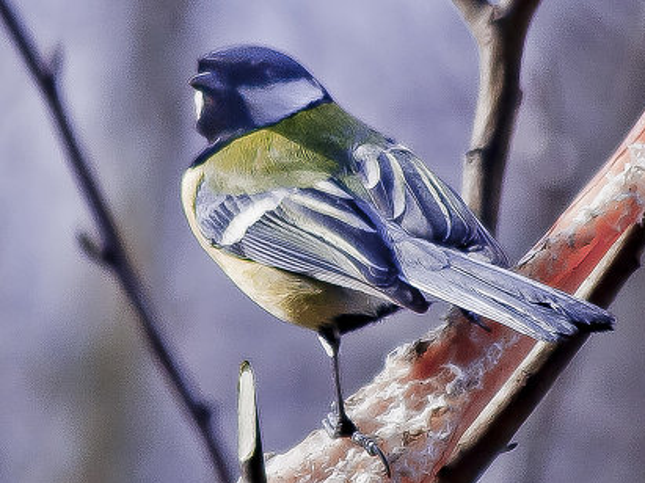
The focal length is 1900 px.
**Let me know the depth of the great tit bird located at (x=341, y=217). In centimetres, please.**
51.1 cm

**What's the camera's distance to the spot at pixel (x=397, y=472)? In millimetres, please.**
453 mm

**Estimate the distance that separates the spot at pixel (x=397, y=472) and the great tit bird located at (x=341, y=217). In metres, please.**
0.087 m

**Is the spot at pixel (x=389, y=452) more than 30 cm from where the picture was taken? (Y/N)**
Y

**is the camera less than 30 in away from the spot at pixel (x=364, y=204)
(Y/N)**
Y

